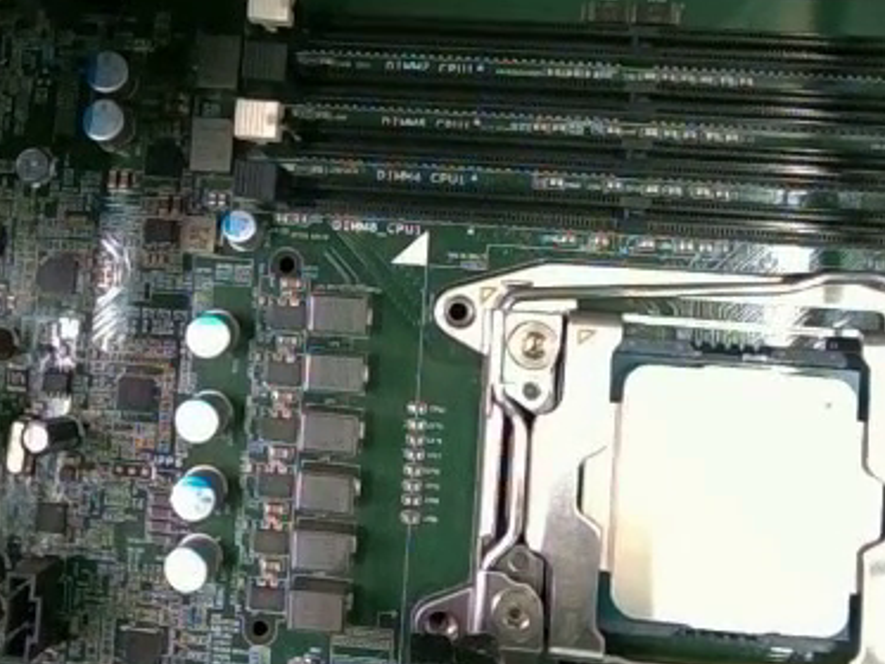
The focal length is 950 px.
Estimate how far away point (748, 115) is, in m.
0.17
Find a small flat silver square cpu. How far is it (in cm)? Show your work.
Position in the image: (748, 484)
Endpoints: (611, 489), (883, 511)
Size in pixels = √((883 - 611)² + (511 - 489)²) = 273 px
True size ≈ 4.4 cm
Distance = focal length · true size / size in pixels = 950 · 4.4 / 273 = 15.3 cm
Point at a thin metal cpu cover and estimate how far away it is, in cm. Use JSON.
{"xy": [506, 480], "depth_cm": 16.4}
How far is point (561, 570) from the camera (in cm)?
15.9
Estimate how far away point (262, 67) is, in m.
0.16
